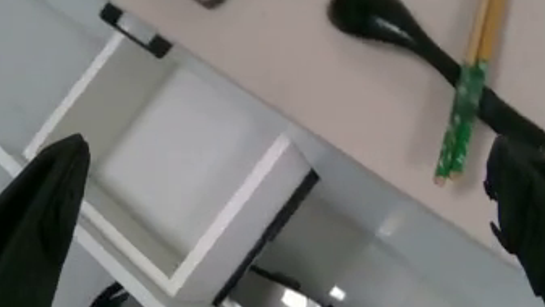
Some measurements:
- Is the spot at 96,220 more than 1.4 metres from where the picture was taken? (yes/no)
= No
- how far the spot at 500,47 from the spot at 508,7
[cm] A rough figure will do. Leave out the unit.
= 3
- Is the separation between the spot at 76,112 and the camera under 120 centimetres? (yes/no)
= Yes
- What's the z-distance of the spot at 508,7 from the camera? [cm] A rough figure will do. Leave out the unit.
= 32
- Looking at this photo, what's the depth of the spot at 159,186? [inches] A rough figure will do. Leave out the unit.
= 31
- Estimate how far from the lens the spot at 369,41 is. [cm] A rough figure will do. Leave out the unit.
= 33
